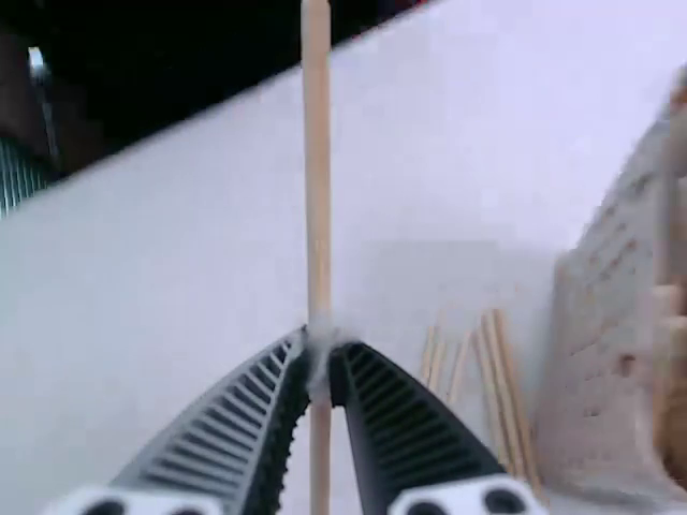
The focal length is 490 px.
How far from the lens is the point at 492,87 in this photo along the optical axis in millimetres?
340

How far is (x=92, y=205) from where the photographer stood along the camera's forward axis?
0.360m

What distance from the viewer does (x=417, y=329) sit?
1.008 feet

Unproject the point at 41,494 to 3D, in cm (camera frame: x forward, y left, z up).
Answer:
(31.5, 19.1, -15.7)

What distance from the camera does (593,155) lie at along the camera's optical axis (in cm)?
32.2

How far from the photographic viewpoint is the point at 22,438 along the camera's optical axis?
327mm

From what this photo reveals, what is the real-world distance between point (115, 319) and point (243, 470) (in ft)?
0.930

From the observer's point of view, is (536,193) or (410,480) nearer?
(410,480)

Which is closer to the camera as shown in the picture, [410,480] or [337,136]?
[410,480]

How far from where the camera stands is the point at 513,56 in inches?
13.49

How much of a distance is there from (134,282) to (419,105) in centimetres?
23.6

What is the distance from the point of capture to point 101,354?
33.4 cm

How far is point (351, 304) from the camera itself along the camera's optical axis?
317mm

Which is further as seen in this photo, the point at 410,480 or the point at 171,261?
the point at 171,261

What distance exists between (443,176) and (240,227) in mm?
144

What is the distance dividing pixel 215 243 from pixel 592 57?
0.290 metres

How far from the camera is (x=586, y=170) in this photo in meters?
0.320

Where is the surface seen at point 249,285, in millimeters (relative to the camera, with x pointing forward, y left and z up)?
(330, 58, -23)

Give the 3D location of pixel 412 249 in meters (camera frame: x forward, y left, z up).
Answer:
(0.321, -0.052, 0.002)

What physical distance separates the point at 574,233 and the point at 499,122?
89 mm

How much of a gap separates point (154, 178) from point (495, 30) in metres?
0.268
